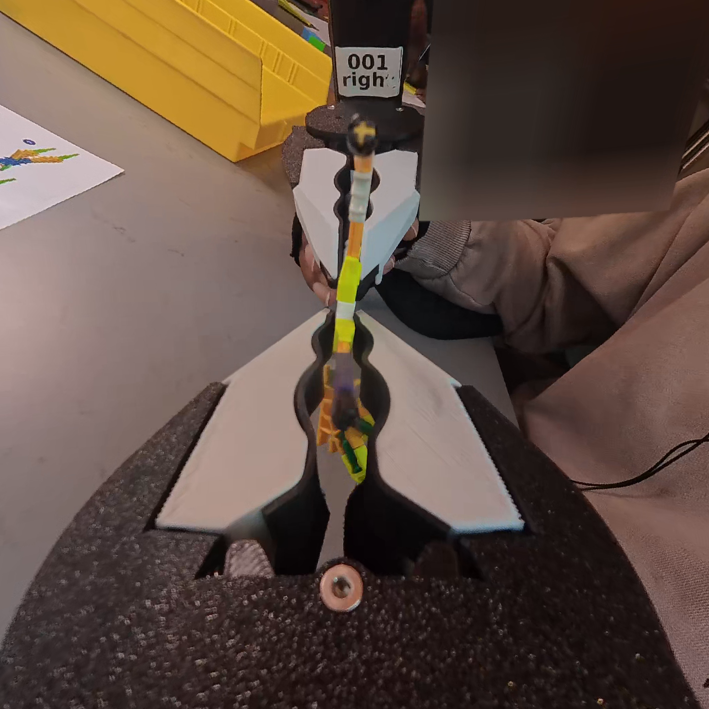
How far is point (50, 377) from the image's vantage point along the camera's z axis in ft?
0.56

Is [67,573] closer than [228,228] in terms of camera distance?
Yes

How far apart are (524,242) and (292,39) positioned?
398 millimetres

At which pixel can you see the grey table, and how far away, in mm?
[98, 342], 194 mm

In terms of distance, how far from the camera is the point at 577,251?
345mm

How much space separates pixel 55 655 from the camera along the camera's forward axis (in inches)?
1.89

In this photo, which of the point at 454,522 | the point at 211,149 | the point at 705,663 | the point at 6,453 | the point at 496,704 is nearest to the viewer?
the point at 496,704

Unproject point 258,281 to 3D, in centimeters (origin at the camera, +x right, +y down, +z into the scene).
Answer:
(-7.5, -5.7, 28.8)

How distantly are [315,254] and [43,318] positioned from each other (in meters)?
0.15

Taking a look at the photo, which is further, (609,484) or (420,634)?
(609,484)

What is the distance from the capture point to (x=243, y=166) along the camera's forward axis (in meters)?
0.40

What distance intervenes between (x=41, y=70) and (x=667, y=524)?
588mm

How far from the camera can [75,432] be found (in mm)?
162

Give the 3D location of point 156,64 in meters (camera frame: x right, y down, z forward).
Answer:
(-0.188, -0.275, 0.345)

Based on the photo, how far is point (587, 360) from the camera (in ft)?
1.02

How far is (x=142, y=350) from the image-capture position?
0.666 ft

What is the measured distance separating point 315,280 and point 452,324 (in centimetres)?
18.9

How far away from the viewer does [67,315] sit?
7.67 inches
